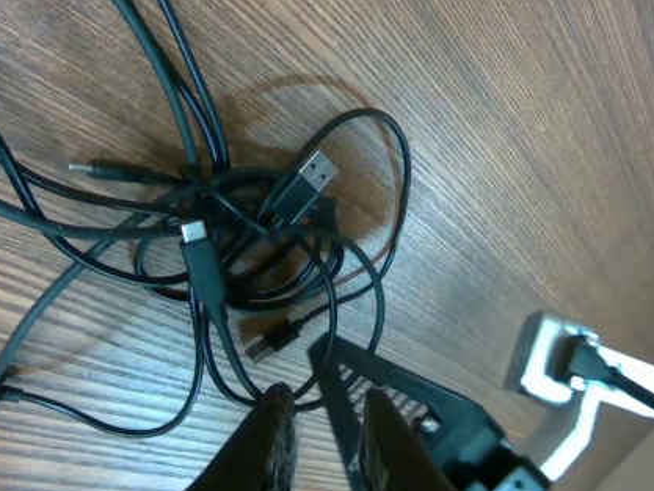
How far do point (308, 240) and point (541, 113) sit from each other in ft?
0.52

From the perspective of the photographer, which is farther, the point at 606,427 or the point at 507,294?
the point at 606,427

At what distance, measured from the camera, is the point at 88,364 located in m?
0.23

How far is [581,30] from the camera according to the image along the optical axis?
26.9cm

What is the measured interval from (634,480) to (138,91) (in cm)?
95.7

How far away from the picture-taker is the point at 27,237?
18.6cm

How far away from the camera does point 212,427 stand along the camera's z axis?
291 mm

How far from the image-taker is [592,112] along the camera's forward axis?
1.019 feet

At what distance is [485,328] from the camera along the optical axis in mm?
385

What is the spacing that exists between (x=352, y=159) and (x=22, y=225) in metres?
0.14

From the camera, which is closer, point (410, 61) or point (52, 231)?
point (52, 231)

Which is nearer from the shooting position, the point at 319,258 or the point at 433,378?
the point at 319,258

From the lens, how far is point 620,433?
738 mm

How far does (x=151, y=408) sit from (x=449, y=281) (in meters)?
0.19

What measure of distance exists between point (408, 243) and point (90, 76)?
0.605 ft

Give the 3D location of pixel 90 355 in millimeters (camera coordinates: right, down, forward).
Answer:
(-105, 48, 227)

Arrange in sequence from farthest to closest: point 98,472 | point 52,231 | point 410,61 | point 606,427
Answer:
point 606,427 → point 98,472 → point 410,61 → point 52,231

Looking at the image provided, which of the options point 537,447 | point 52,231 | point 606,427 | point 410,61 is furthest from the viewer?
point 606,427

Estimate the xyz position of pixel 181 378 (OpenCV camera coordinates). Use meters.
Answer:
(-0.074, 0.067, 0.260)

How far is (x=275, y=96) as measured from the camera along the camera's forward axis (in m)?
0.20

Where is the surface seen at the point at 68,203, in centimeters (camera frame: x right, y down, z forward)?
(-9.5, -1.6, 18.7)

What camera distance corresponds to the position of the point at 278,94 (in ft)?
0.67

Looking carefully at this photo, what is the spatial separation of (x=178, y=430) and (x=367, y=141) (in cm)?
18.4
